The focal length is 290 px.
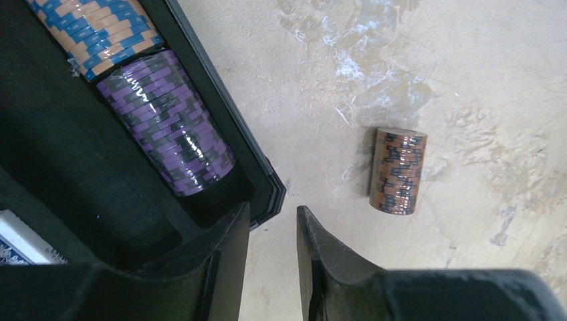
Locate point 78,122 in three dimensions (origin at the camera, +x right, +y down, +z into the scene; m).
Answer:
(-0.113, -0.021, 0.154)

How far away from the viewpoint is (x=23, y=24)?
0.121 meters

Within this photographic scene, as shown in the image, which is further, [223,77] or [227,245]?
[223,77]

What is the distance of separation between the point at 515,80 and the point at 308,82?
0.231 m

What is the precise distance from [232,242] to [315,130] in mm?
159

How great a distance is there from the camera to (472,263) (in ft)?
1.166

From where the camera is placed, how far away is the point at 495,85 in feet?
0.943

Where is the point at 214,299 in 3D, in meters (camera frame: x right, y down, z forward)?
(-0.018, 0.034, 0.070)

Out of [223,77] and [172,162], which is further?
[223,77]

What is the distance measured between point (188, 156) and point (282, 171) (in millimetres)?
105

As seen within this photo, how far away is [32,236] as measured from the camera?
0.141 meters

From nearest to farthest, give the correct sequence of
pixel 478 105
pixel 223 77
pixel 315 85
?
pixel 223 77 < pixel 315 85 < pixel 478 105

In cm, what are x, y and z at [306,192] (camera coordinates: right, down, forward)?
(1.7, 2.6, 25.1)

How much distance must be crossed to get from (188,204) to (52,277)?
0.140 m

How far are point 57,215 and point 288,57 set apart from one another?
0.173m

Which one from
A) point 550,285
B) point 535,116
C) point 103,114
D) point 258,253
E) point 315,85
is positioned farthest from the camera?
point 550,285

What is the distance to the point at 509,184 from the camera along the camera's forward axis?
33.6cm

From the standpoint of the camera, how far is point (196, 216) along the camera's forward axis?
0.559 feet

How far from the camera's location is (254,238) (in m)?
0.247

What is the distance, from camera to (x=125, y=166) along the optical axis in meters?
0.164

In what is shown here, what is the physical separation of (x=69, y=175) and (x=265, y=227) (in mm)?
144

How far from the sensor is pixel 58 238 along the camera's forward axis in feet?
0.486

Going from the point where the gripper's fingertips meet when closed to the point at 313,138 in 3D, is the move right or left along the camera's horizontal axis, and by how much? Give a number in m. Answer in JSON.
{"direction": "right", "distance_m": 0.029}

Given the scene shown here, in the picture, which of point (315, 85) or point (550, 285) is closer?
point (315, 85)

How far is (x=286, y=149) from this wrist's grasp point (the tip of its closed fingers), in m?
0.093

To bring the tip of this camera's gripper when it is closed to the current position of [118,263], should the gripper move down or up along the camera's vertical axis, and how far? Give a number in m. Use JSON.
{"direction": "down", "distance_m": 0.036}

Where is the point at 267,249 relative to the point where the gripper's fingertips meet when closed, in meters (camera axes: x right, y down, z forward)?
(-0.010, 0.052, 0.106)
